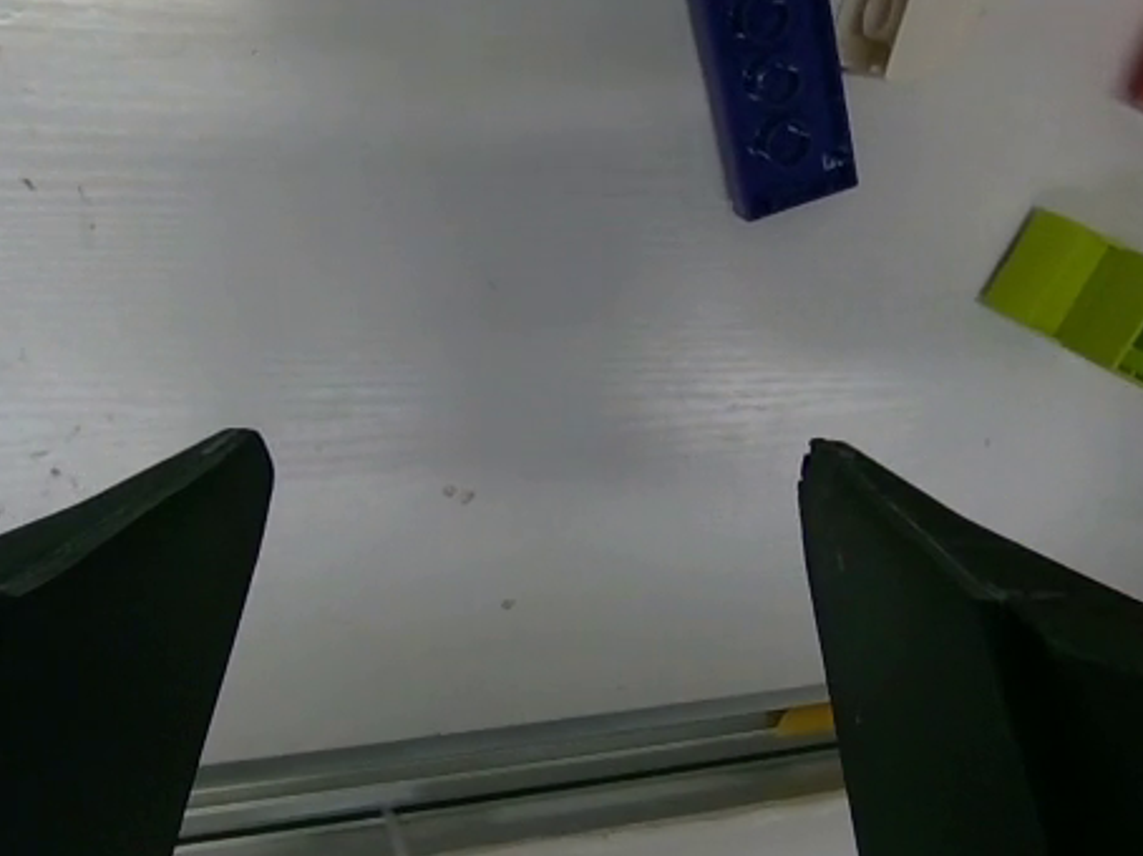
(1) Which of the two, the lime green brick at x=1056, y=255 or the lime green lego at x=1119, y=305, is longer in real life?
(a) the lime green brick (b) the lime green lego
Solution: (b) the lime green lego
(2) When the blue brick at x=759, y=3 is moved to the lime green brick at x=1056, y=255, does it go right or left in the photo?
(a) right (b) left
Solution: (a) right
(3) The blue brick at x=759, y=3 won't move. To reach it, does the lime green brick at x=1056, y=255 go up or down in the image?
(a) up (b) down
Solution: (a) up
(4) Camera stays still; the lime green lego at x=1119, y=305 moves. Right or left to be horizontally centred?
(a) right (b) left
Solution: (b) left
